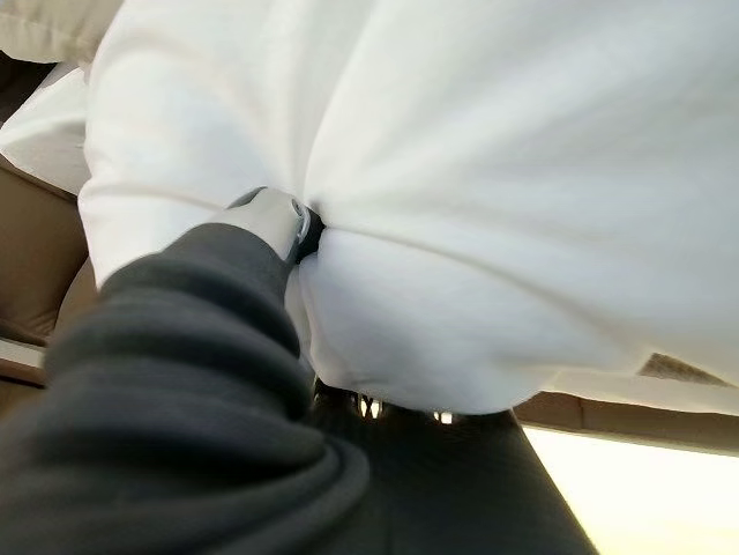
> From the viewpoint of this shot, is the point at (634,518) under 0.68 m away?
Yes.
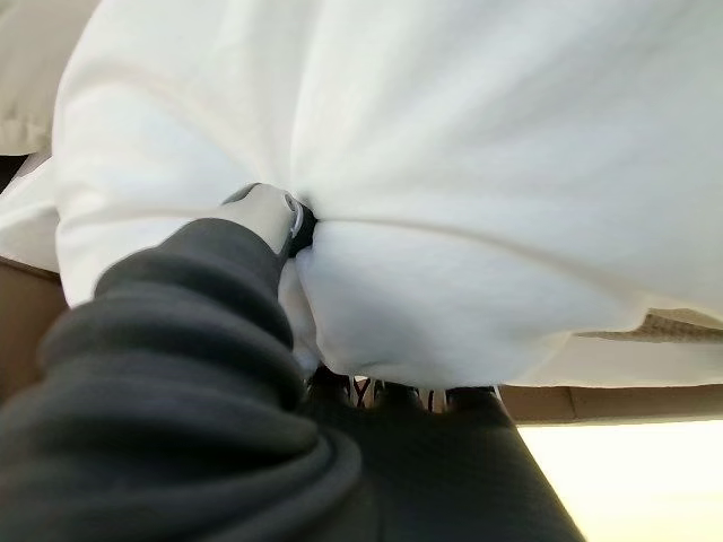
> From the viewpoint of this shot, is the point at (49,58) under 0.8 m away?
Yes.
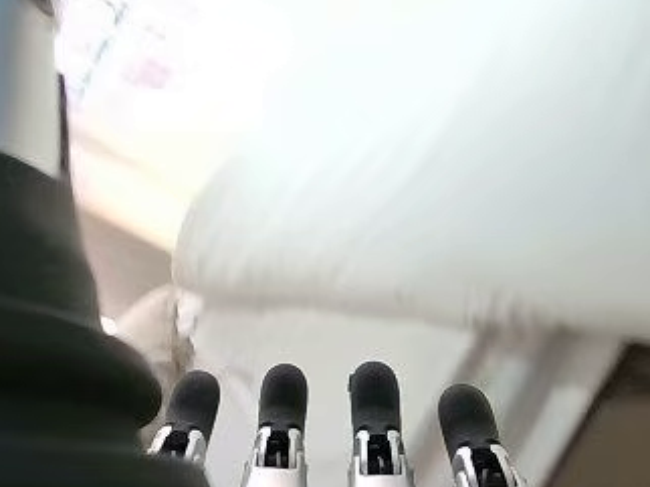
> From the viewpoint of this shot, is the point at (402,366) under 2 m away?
Yes.
